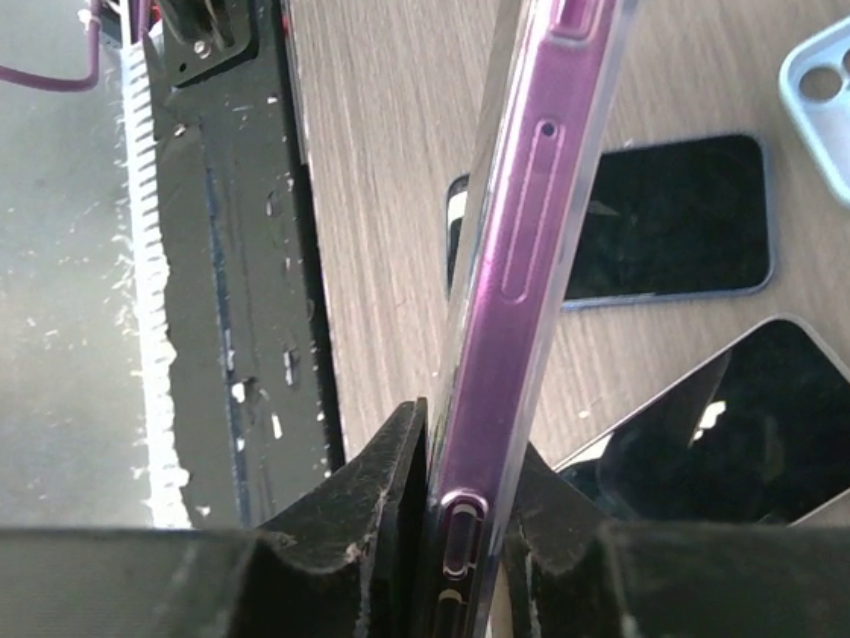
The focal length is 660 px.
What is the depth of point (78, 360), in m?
0.432
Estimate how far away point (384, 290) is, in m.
0.347
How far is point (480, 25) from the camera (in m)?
0.344
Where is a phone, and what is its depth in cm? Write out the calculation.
Position in the image: (674, 236)
Opposite edges: (658, 146), (671, 297)
Span in pixels = sqrt((671 - 658)^2 + (297 - 146)^2) = 152 px
True span ≈ 6.9 cm
Depth = focal length * true span / span in pixels = 660 * 6.9 / 152 = 30.0 cm
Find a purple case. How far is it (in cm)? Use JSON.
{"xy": [563, 18], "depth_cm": 6.2}
